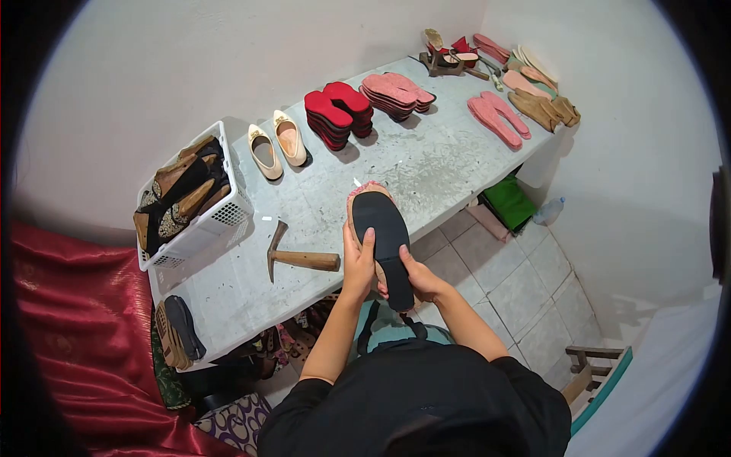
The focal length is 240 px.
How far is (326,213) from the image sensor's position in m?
0.644

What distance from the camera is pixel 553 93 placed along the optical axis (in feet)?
2.317

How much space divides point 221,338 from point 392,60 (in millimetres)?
1240

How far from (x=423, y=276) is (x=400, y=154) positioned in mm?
446

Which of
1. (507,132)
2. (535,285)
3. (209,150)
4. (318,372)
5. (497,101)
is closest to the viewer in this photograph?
(318,372)

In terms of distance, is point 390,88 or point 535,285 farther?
point 535,285

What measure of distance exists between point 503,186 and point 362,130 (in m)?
1.039

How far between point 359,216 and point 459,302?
0.740 ft

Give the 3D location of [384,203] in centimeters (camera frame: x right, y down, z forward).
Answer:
(2.1, -3.6, 37.7)

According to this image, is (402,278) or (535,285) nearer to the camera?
(402,278)

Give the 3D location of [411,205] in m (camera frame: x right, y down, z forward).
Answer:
(0.110, -0.056, 0.636)

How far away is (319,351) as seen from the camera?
1.159 ft

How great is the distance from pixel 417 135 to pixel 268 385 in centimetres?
143.4

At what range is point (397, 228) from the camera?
0.382 m

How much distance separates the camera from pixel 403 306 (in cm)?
41.2

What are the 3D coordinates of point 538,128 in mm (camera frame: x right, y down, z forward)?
(674, -392, 710)

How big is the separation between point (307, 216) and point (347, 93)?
392mm

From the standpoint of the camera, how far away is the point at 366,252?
0.365 metres

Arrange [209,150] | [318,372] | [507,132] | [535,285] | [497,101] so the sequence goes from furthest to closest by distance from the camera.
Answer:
[535,285]
[497,101]
[507,132]
[209,150]
[318,372]

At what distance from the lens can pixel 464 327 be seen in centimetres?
35.8

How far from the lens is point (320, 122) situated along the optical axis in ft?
2.112

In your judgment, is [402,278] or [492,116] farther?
[492,116]

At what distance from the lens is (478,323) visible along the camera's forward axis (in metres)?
0.362
